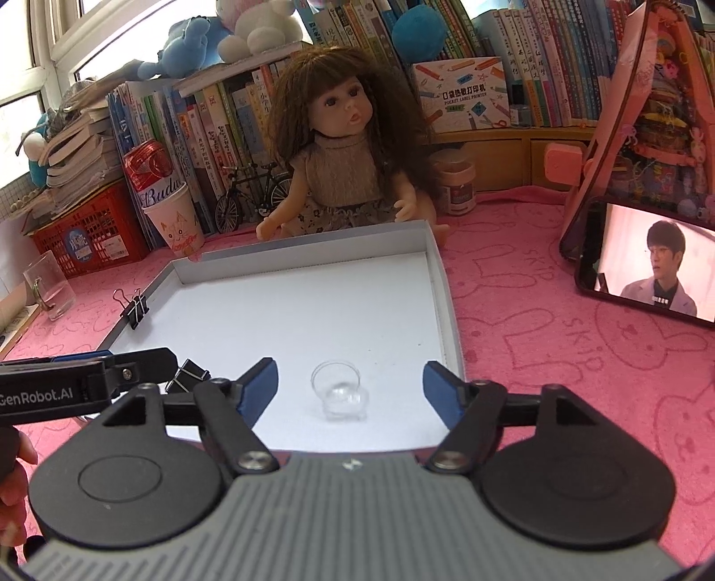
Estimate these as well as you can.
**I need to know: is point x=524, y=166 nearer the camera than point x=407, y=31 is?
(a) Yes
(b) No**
b

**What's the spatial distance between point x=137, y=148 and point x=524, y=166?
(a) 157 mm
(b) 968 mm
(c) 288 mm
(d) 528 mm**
d

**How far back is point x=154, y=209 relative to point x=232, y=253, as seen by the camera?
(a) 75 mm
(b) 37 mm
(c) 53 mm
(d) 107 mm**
c

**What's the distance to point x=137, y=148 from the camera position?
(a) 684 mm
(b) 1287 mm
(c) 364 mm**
c

